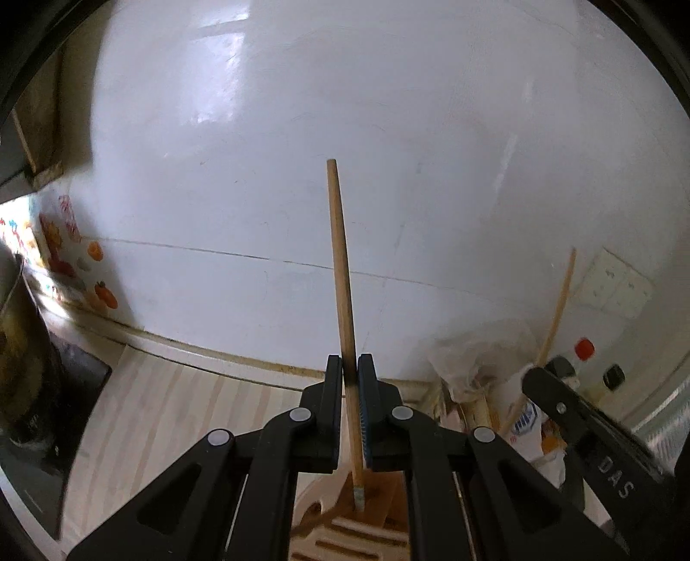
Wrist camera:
Tell me how far into the scene pixel (155, 267) sits, measured from the camera. No need to be exact. The camera is 27 centimeters from pixel (155, 267).
Please determine whether pixel (311, 354) is closer to the camera than pixel (211, 231). (yes/no) no
Where in the image do you see a chopstick, and how far from the camera (in centimeters)? (341, 268), 13 centimeters
